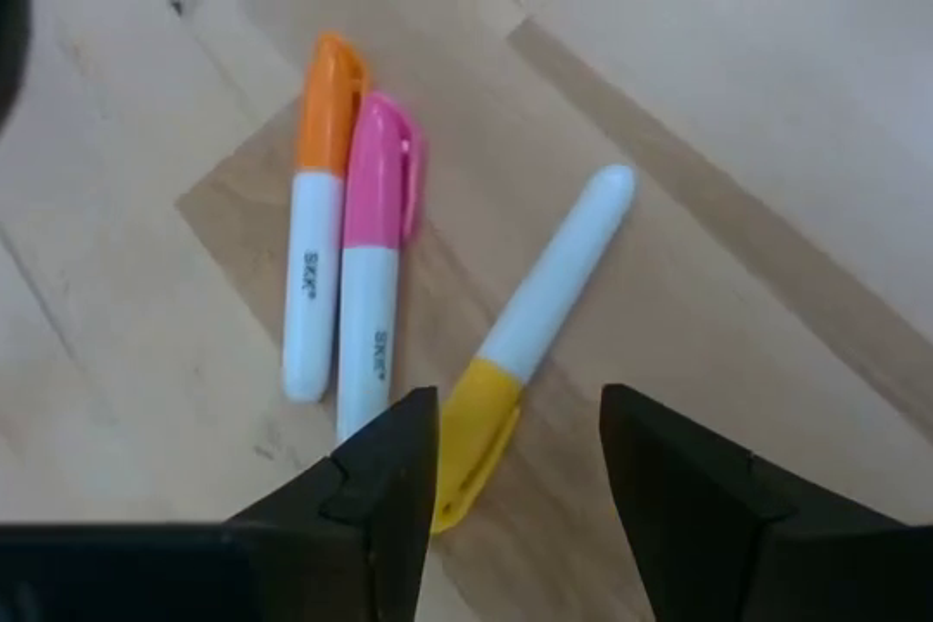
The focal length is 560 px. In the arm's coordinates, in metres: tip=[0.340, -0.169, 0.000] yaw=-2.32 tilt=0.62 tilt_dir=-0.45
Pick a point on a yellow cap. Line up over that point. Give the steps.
Yellow cap: pixel (474, 446)
Going straight down, the gripper lands at: (530, 416)
Error right in the image ≈ -0.011 m
Error up in the image ≈ -0.006 m
Image right, in the arm's axes = (cos(yaw), sin(yaw)) = (cos(-2.32), sin(-2.32)) = (-0.681, -0.732)
Image up, in the arm's axes = (-sin(yaw), cos(yaw)) = (0.732, -0.681)
Move = error right · image right + error up · image up = -0.011 · (-0.681, -0.732) + (-0.006) · (0.732, -0.681) = (0.003, 0.012) m
Target = tip + move = (0.340, -0.169) + (0.003, 0.012) = (0.343, -0.157) m
Distance to move = √(0.003² + 0.012²) = 0.012 m
Lined up to begin with (within 0.02 m)? 0.012 < 0.02, so yes
